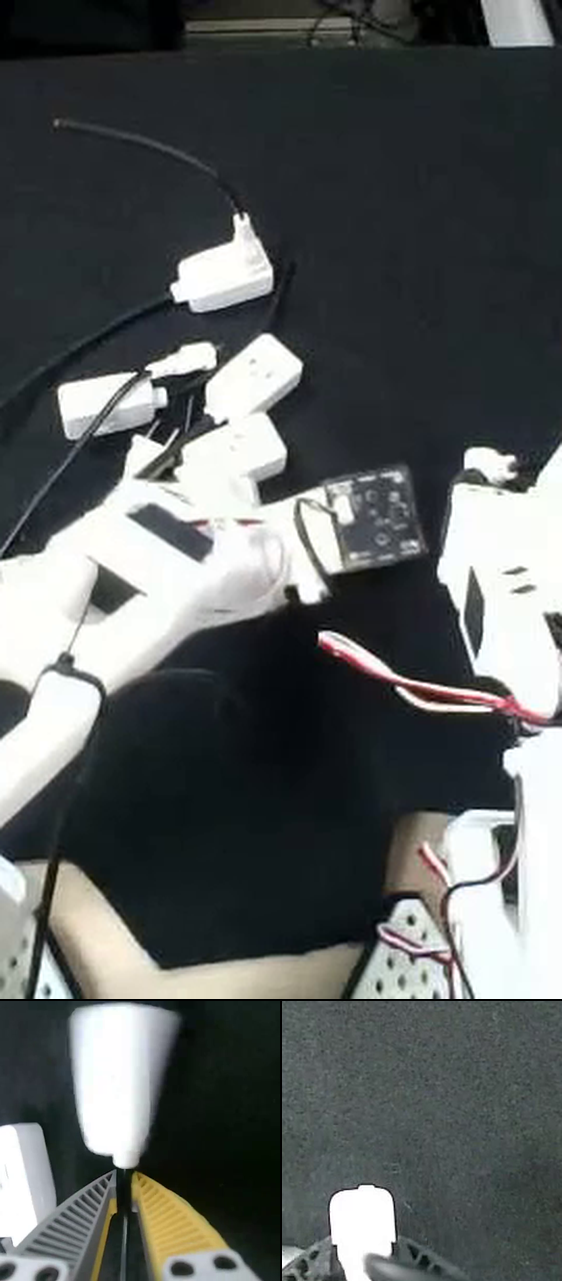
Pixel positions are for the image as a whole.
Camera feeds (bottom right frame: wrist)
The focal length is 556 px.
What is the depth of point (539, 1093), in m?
0.227
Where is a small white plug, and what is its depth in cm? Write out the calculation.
Position in the image: (362, 1217)
Edges: (331, 1243), (396, 1236)
Size in pixels = √((396 − 331)² + (1243 − 1236)²) = 65 px
Physical size ≈ 1.6 cm
Distance = focal length × physical size / size in pixels = 556 × 1.6 / 65 = 13.7 cm
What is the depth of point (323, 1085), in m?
0.238
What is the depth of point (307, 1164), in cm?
22.7
